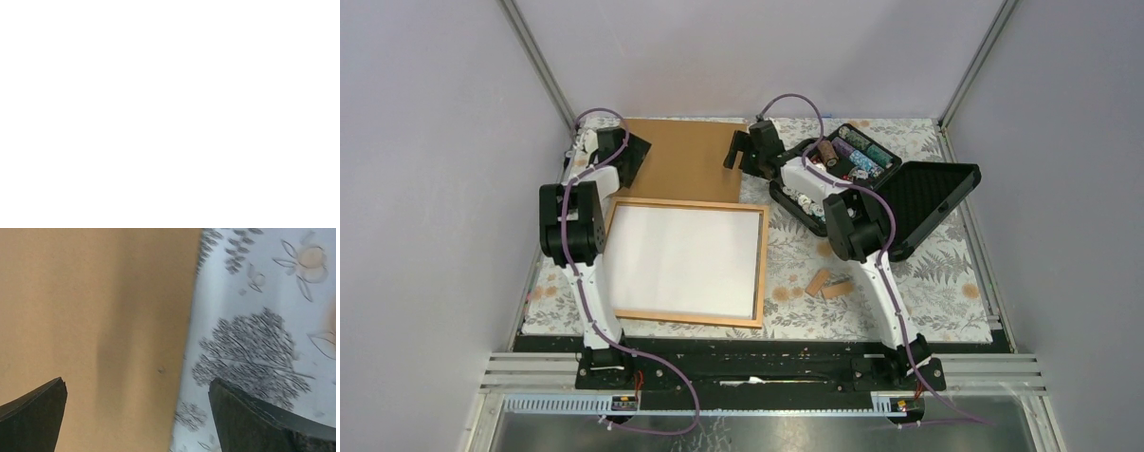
Q1. Sighting down the gripper, is the floral cloth at (303, 294) within 5 centimeters of that line? (yes/no)
A1. No.

Q2. Left or right of the gripper: the board at (30, 294)?
A2. Left.

